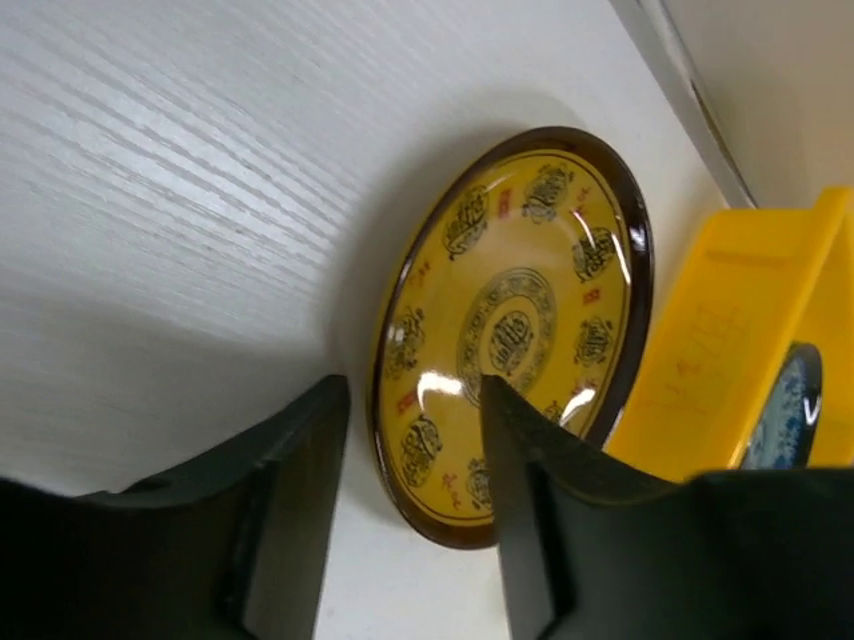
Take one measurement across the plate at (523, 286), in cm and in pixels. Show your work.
Physical size ≈ 14.2 cm
Edge pixels: (436, 542), (585, 133)
Size in pixels = √((585 - 436)² + (542 - 133)²) = 435 px
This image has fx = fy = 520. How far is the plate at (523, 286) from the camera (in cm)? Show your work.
Depth = focal length · physical size / size in pixels = 520 · 14.2 / 435 = 17.0 cm
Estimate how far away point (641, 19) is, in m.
0.200
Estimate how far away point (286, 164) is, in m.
0.121
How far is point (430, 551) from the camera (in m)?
0.192
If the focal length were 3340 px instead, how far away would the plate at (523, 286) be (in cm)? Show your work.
Depth = focal length · physical size / size in pixels = 3340 · 14.2 / 435 = 109.0 cm
